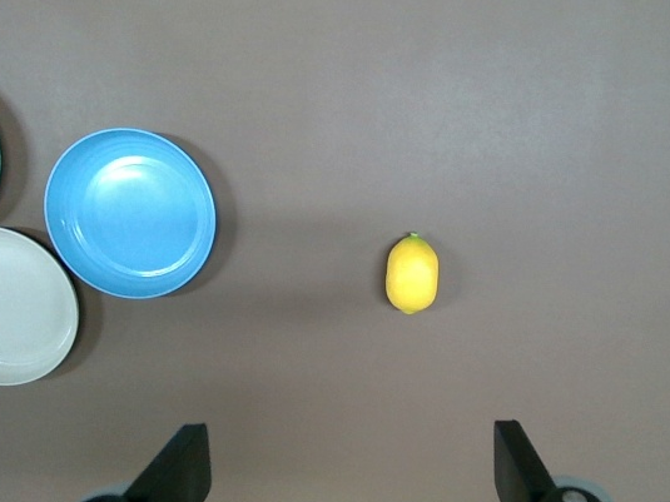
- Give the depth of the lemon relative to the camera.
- 20.6 in.
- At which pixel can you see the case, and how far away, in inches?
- No case in this image.
